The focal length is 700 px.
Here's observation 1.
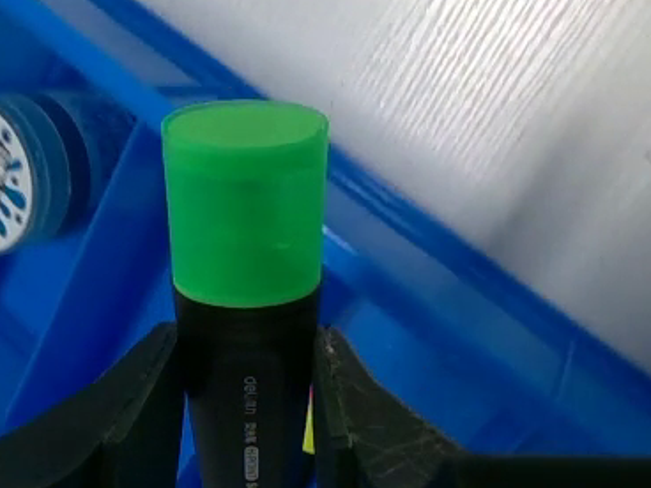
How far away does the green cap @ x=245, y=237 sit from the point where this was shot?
116 mm
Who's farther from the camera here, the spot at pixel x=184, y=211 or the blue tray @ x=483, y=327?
the blue tray @ x=483, y=327
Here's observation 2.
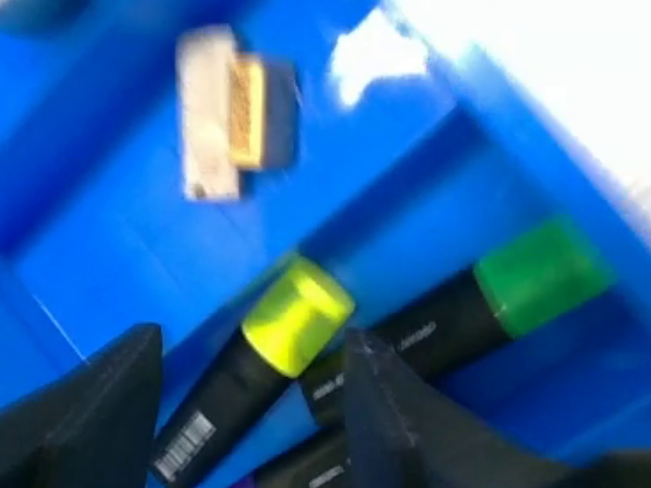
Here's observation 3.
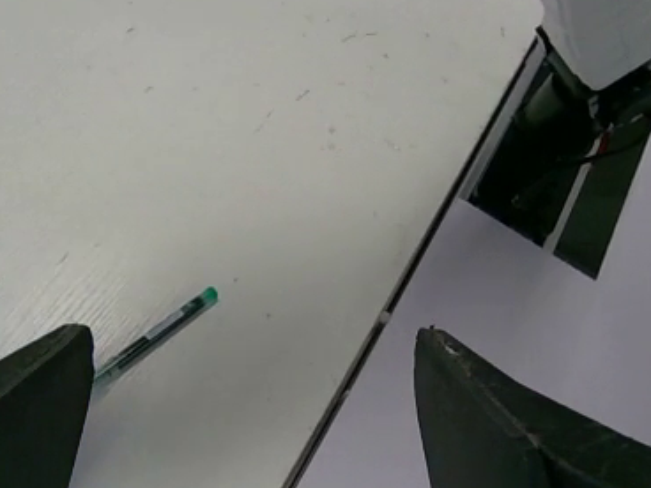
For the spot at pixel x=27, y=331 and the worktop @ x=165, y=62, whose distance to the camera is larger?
the worktop @ x=165, y=62
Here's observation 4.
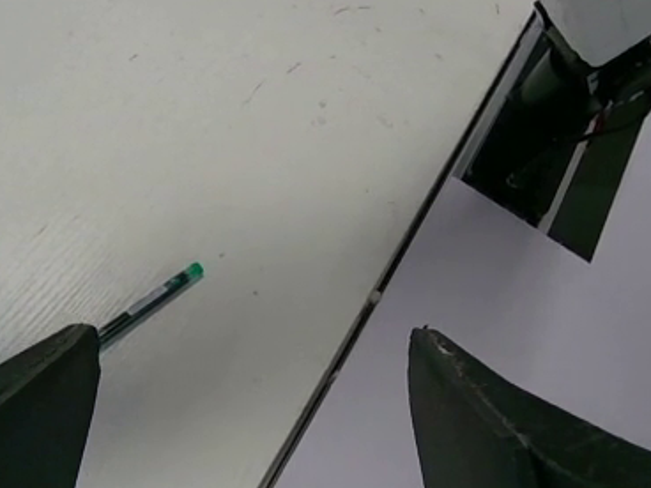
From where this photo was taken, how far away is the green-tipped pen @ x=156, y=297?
441 mm
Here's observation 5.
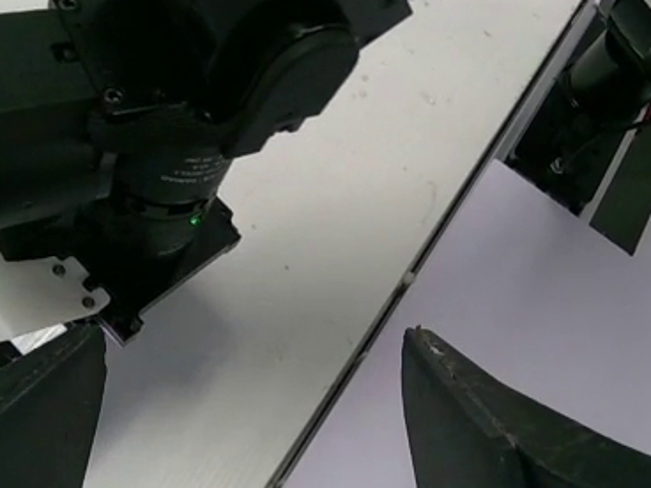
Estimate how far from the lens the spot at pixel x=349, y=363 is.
446 mm
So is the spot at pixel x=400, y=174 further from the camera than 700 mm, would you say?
no
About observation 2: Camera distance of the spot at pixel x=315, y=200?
241 mm
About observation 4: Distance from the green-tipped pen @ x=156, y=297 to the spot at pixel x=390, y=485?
189 mm
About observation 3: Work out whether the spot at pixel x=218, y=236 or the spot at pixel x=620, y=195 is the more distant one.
the spot at pixel x=620, y=195
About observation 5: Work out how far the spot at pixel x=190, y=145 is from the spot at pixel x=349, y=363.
243 mm
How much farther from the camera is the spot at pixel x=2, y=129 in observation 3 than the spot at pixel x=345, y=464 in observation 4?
74 mm
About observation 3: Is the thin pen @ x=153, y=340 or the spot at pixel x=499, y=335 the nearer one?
the thin pen @ x=153, y=340
